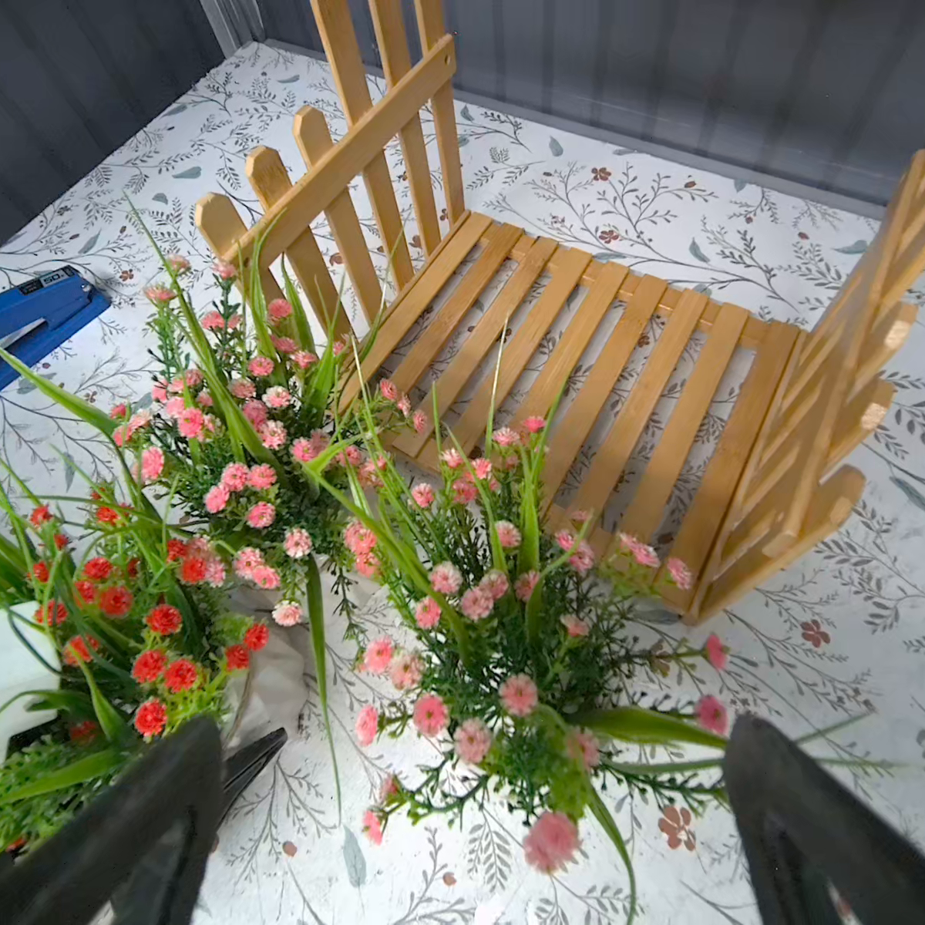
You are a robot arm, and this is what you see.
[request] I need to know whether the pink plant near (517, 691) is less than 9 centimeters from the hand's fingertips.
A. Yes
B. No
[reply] A
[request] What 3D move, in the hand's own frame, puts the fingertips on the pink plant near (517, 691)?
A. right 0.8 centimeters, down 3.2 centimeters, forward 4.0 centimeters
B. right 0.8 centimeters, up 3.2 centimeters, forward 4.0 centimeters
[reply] A
